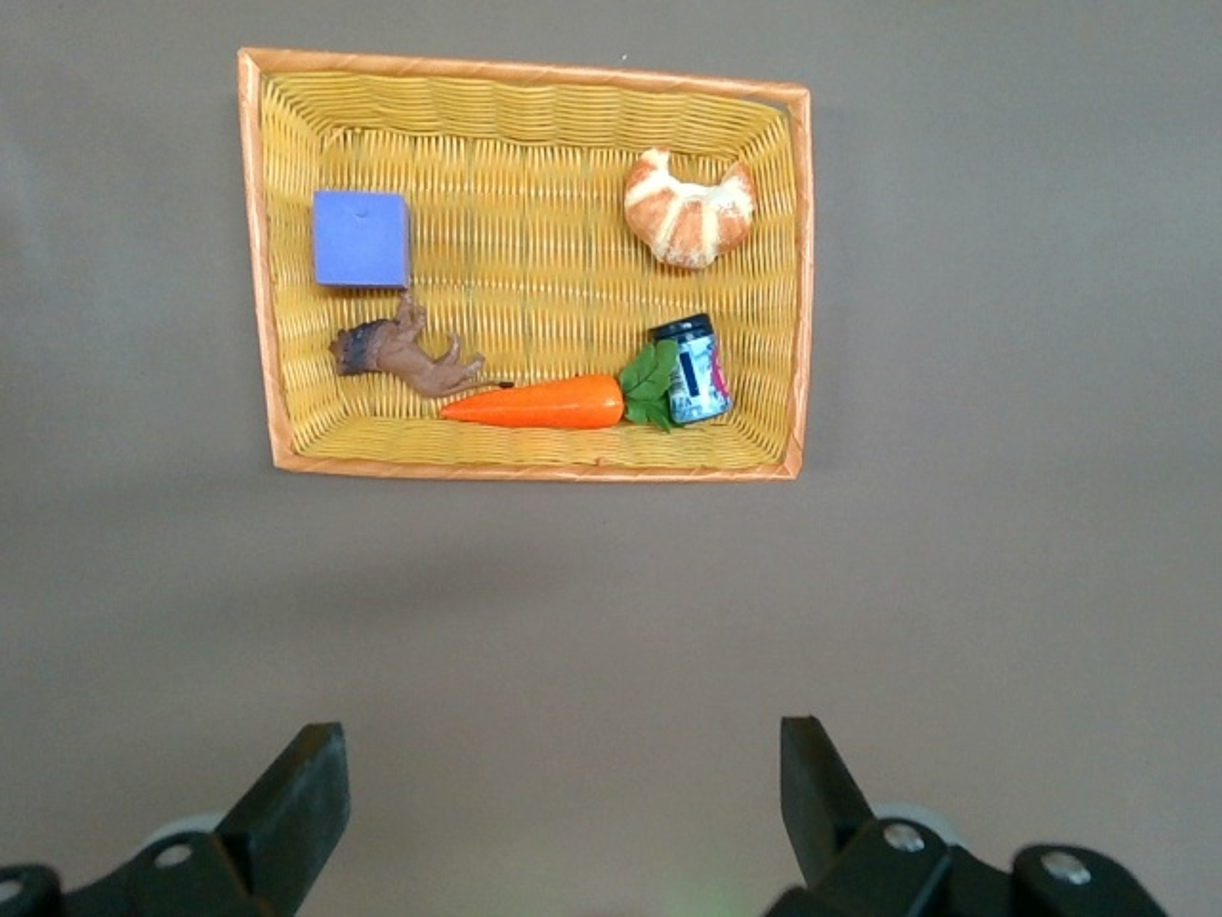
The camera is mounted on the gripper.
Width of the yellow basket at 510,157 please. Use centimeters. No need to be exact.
Best guess: 40 cm.
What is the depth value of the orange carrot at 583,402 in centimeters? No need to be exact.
I'd say 57 cm.
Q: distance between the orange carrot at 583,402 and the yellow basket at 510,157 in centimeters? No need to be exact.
Around 20 cm, point to point.
